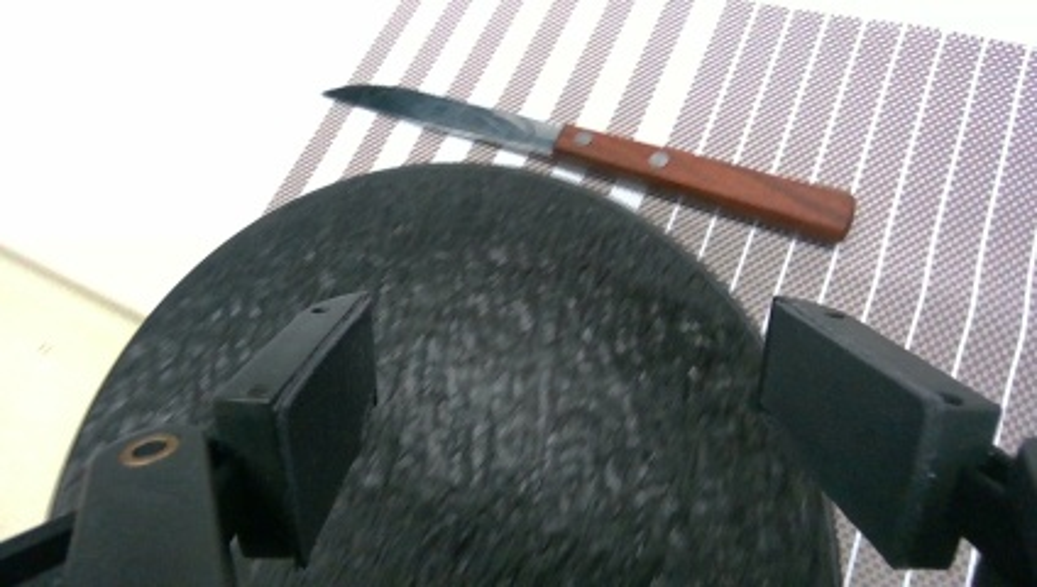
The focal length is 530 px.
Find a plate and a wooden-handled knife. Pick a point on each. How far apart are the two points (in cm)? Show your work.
Plate: pixel (490, 404), depth ≈ 15.6 cm
Wooden-handled knife: pixel (612, 152), depth ≈ 18.4 cm
Gap across the image ≈ 9.1 cm
Depth gap = 18.4 − 15.6 = 2.8 cm
Straight-line distance = √(gap across the image² + depth gap²) = √(9.1² + 2.8²) = 9.5 cm
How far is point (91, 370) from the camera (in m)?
0.192
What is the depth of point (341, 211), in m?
0.174
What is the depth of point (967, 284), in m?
0.161
